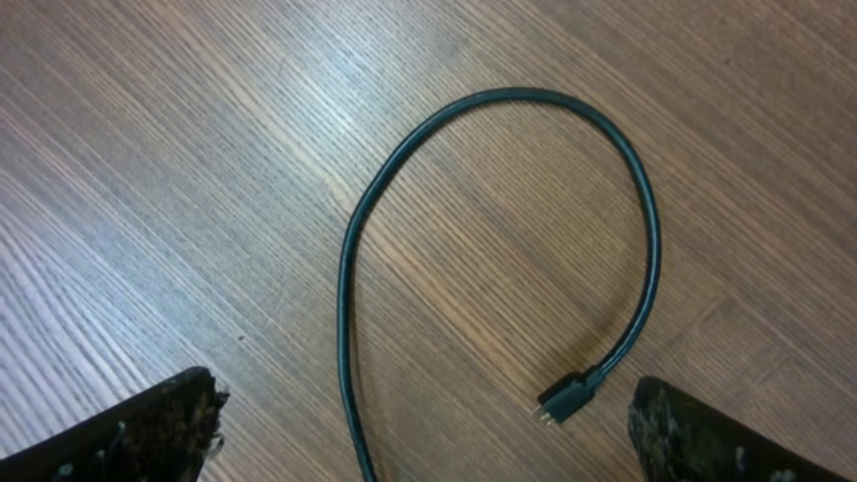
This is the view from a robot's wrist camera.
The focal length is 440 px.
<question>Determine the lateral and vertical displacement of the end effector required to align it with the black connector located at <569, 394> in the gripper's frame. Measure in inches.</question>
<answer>right 2.5 inches, down 2.8 inches</answer>
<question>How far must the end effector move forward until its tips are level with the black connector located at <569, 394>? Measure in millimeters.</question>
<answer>71 millimeters</answer>
